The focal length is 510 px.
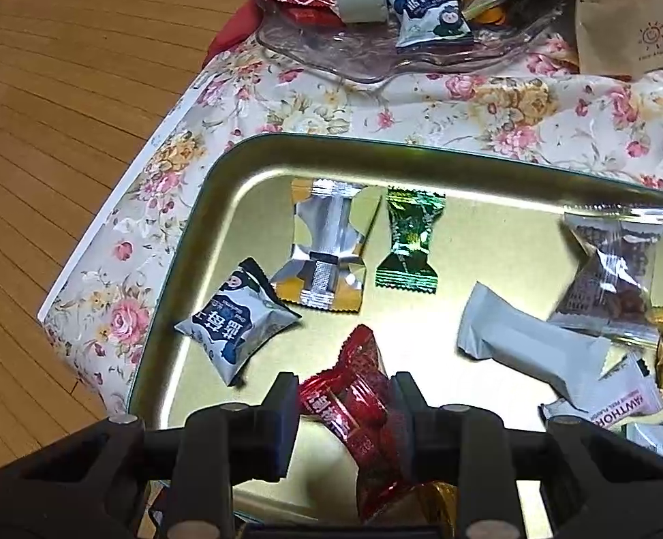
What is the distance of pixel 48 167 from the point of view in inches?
31.77

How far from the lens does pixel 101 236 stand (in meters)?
0.326

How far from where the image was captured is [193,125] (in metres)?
0.338

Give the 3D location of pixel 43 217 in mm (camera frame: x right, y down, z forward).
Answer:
(-494, -87, 768)

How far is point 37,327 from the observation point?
69.6 cm

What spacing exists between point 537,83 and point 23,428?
0.786 meters

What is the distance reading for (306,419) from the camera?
264 mm

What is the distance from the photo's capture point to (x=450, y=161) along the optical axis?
0.281m

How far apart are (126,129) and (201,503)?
33.04 inches

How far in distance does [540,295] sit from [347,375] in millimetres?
117

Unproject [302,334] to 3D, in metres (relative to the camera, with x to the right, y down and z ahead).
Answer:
(-0.016, 0.036, 0.281)

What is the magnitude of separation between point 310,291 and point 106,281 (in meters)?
0.142

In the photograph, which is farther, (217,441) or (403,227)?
(403,227)

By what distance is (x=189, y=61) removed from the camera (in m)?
0.814

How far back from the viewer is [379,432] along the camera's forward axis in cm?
22.5

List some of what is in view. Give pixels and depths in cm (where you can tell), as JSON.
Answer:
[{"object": "glass dish", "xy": [409, 54]}, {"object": "red wrapped candy", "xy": [351, 401], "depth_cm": 23.0}]

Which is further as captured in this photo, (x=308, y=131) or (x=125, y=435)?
(x=308, y=131)

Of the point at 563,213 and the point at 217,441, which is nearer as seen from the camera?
the point at 217,441
